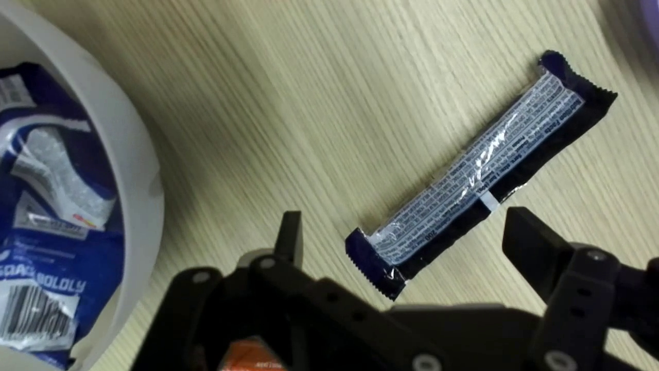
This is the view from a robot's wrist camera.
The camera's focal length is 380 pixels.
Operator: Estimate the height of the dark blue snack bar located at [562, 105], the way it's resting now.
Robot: 2.2 cm.
